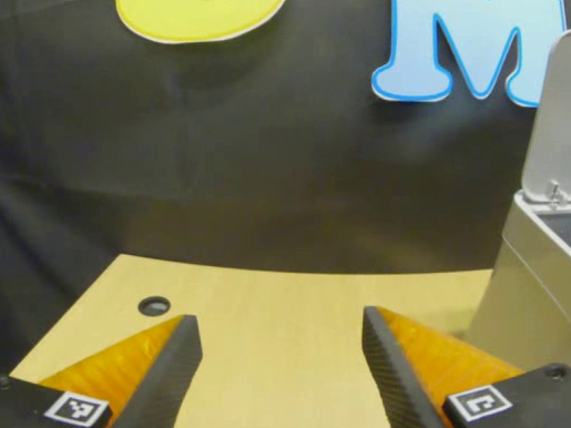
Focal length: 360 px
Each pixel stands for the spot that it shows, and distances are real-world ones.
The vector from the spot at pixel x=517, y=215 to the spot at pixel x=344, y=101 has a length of 32 cm.
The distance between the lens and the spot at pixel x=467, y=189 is 55 cm.
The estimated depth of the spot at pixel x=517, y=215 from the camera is 31 cm.
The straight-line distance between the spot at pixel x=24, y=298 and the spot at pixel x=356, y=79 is 98 cm.
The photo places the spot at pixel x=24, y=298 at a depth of 73 cm.
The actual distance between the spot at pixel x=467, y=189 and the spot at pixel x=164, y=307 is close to 57 cm.
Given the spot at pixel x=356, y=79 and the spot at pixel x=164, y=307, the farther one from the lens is the spot at pixel x=164, y=307.
